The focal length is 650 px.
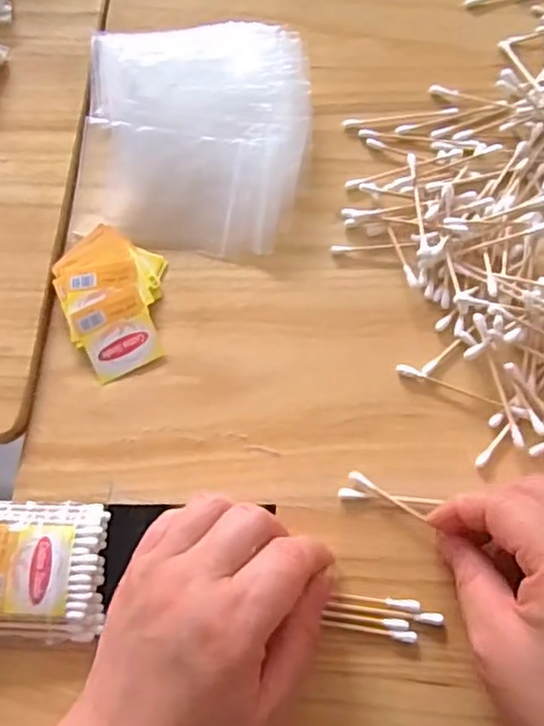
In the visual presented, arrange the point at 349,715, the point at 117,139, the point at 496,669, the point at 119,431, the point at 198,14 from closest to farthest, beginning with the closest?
the point at 496,669
the point at 349,715
the point at 119,431
the point at 117,139
the point at 198,14

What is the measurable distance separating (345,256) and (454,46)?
17.2cm

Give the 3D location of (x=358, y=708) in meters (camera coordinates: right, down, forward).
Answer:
(0.039, 0.153, 0.302)

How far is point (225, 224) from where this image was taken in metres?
0.373

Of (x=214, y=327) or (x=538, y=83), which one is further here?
(x=538, y=83)

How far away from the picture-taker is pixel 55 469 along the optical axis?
0.335 m

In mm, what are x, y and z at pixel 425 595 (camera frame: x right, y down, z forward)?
(72, 108, 314)

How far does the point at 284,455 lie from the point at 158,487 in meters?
0.065

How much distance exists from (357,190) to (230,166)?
0.255 ft

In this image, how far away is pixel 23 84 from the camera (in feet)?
1.339

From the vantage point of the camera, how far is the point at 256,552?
27.2 cm

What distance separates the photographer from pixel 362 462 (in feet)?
1.100

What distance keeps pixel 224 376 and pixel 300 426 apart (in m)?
0.048

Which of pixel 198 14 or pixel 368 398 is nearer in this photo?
pixel 368 398

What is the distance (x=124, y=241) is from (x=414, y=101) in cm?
20.4

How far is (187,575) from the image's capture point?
26.2 centimetres

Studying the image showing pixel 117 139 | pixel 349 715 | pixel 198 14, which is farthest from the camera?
pixel 198 14

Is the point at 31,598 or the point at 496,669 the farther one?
the point at 31,598

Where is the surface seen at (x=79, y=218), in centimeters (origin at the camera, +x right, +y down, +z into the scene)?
(-11.5, -8.6, 38.5)

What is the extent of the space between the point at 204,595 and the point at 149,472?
0.311 feet

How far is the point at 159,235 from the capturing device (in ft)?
1.246

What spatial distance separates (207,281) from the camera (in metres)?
0.369

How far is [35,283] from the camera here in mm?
363
